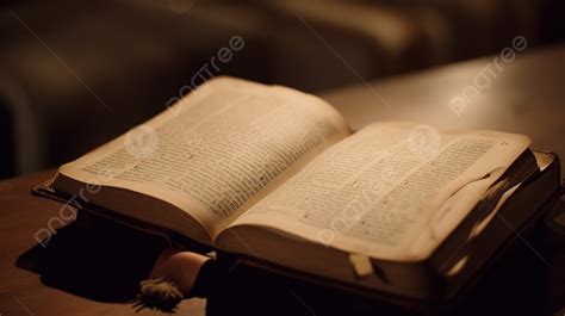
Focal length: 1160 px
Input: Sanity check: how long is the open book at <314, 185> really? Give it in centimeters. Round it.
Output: 26 cm
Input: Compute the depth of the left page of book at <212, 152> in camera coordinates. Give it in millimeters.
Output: 679 mm
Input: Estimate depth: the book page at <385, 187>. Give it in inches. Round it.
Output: 24 in
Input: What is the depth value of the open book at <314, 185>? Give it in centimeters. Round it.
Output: 63 cm
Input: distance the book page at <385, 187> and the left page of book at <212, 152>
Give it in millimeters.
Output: 116 mm
